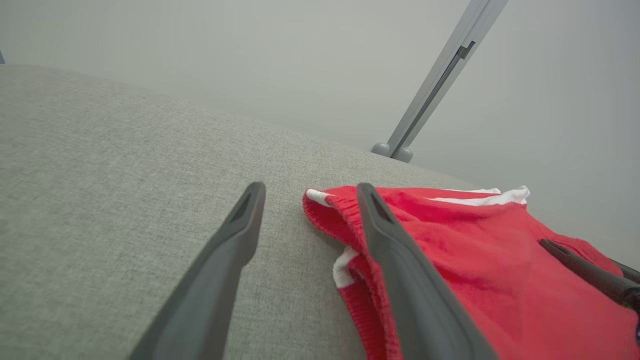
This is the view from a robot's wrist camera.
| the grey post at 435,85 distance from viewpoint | 0.521 m |
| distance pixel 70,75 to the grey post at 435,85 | 0.585 m |
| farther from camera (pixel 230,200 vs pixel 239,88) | pixel 239,88 |
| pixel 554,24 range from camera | 0.438 m |
